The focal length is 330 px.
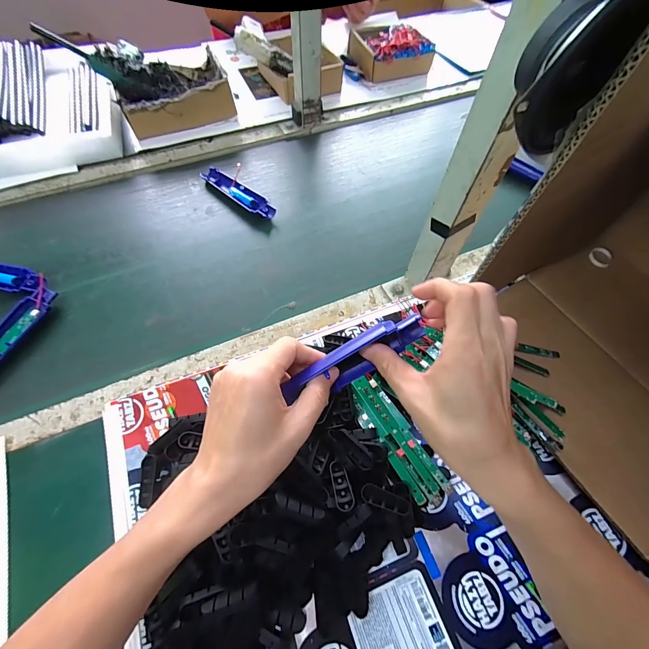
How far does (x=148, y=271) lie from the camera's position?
0.507 m

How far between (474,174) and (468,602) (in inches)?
15.91

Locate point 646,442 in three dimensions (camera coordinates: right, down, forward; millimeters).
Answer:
(423, 154, 431)

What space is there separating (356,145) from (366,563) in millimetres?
711

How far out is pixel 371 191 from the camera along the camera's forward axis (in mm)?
626

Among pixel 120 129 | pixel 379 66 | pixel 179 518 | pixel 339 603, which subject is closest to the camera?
pixel 179 518

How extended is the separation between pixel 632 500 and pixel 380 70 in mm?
938

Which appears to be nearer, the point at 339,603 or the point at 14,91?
the point at 339,603

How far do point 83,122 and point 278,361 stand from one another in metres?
0.719

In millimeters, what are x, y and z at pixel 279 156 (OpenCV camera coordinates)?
(-92, -339, 665)

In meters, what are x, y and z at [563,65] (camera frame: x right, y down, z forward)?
(0.139, -0.150, 0.191)

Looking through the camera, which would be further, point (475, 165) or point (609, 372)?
point (609, 372)

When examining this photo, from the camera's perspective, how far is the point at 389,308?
46.3 cm

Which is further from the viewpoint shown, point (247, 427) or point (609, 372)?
point (609, 372)

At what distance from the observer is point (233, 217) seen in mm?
578

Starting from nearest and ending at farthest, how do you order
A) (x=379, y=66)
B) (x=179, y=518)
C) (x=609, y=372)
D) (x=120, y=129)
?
(x=179, y=518)
(x=609, y=372)
(x=120, y=129)
(x=379, y=66)

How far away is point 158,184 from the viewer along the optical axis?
61.5 centimetres

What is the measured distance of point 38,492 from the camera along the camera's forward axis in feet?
1.137

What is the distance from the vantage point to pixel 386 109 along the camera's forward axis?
759 millimetres

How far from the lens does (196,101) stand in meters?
0.637

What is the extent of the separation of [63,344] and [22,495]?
185 millimetres

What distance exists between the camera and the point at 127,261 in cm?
51.5

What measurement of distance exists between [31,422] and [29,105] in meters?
0.650
